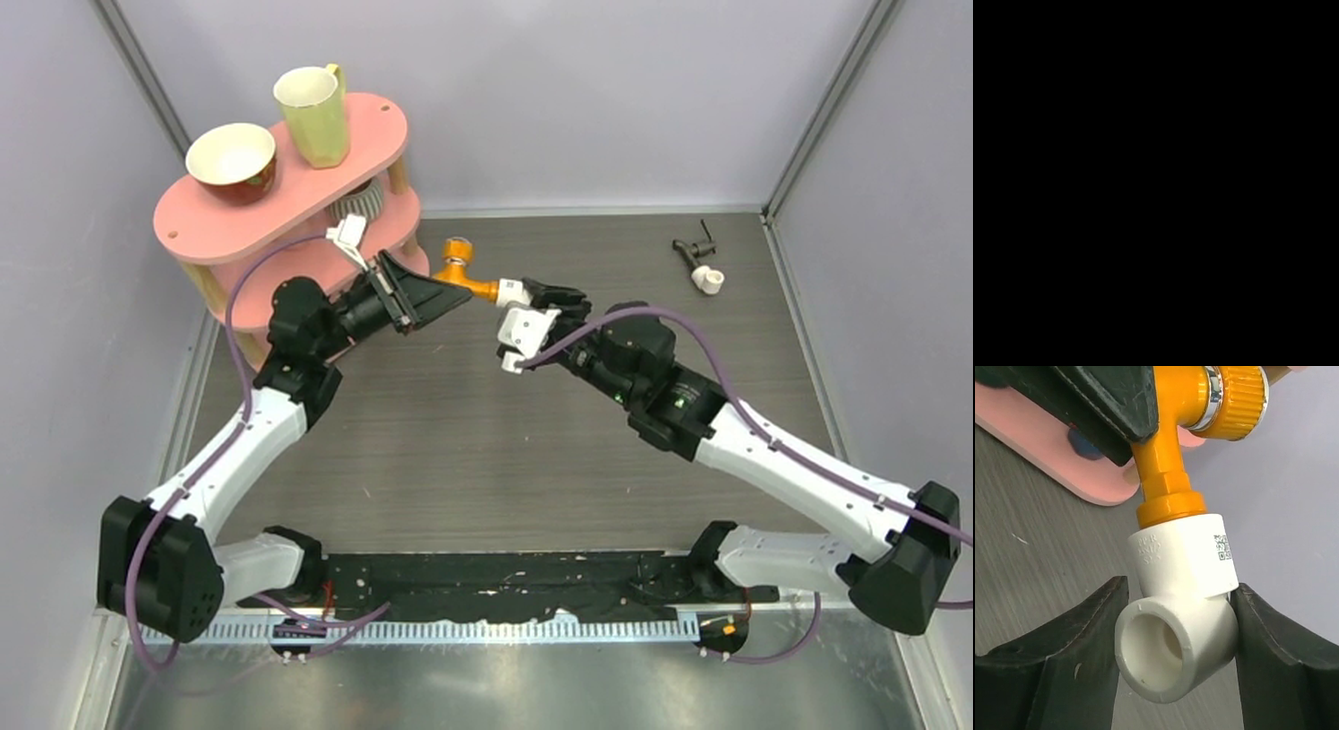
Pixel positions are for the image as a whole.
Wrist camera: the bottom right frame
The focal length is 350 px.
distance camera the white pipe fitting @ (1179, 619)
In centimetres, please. ~11.1 centimetres.
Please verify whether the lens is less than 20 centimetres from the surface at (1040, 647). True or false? True.
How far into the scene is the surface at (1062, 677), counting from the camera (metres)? ~0.073 metres.
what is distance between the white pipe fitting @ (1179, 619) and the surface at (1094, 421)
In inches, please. ~3.5 inches.
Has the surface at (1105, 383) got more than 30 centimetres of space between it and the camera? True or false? False.
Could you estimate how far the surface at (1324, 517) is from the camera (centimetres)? ~56.4 centimetres.
